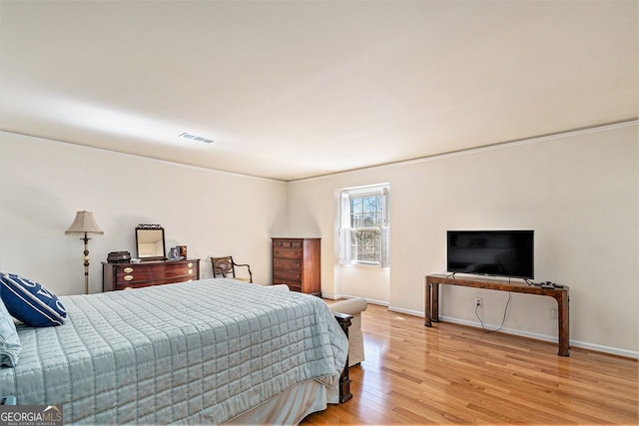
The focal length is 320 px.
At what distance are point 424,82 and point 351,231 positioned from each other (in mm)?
3907

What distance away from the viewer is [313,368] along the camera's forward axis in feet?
7.17

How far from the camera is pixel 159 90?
2559 millimetres

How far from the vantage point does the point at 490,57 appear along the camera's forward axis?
209cm

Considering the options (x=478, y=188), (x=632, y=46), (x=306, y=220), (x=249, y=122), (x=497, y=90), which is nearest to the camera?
(x=632, y=46)

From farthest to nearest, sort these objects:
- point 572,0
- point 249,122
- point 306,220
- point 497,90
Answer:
point 306,220, point 249,122, point 497,90, point 572,0

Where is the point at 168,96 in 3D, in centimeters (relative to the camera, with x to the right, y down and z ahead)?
(-128, -99, 267)

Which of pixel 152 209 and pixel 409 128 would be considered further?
pixel 152 209

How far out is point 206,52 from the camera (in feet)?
6.66

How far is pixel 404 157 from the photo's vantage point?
4.80 meters

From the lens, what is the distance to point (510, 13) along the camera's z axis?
1681 millimetres

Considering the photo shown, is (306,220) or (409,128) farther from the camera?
(306,220)

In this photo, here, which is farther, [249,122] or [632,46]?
[249,122]

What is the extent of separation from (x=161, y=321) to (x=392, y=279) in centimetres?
400

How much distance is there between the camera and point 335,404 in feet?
7.78

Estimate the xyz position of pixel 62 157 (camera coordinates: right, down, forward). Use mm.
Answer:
(-3259, -709, 4008)

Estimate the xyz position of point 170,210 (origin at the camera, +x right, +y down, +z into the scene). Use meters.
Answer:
(-2.37, -0.05, 5.02)

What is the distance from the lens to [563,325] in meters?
3.35

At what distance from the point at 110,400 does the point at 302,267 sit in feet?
15.1

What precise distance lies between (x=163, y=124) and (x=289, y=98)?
1.51m

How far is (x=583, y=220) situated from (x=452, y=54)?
2.81 m

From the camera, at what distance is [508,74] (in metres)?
2.30

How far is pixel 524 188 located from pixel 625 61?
79.5 inches
